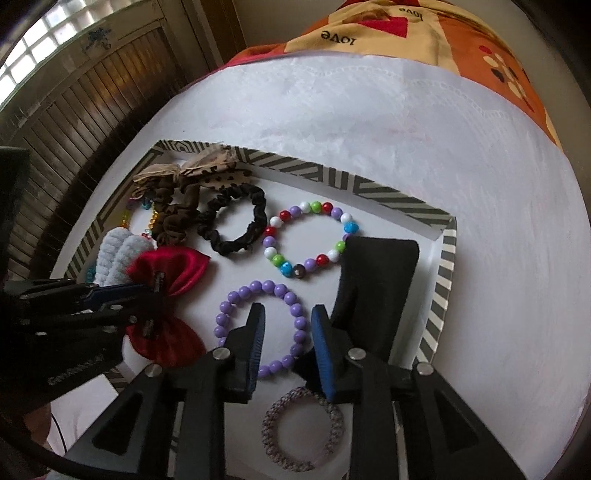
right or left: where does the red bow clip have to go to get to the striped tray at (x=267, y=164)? right
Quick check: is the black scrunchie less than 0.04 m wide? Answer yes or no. no
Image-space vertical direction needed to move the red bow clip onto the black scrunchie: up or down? up
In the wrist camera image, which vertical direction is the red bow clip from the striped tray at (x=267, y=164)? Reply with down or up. down
